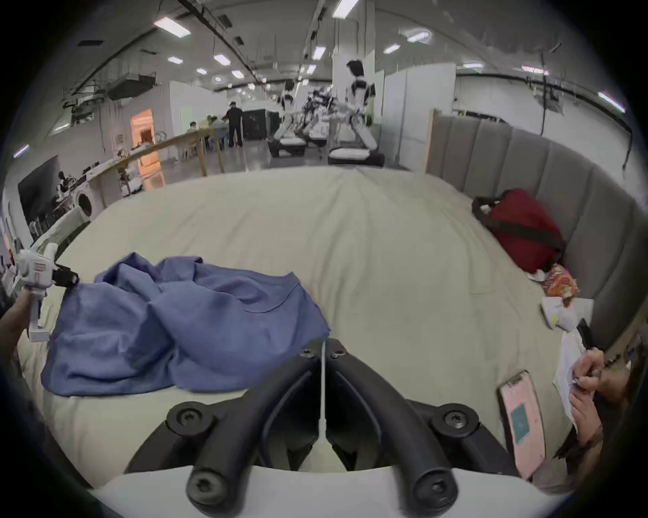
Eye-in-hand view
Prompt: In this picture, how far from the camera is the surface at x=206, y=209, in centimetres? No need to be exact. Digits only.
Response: 47

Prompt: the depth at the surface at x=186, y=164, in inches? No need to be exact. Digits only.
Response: 165

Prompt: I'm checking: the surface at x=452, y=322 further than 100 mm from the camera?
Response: yes

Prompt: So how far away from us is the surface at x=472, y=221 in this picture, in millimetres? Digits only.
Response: 448

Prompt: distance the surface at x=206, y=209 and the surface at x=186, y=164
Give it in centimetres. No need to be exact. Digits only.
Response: 586

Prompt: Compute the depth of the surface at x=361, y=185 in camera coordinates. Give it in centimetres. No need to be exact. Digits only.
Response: 61

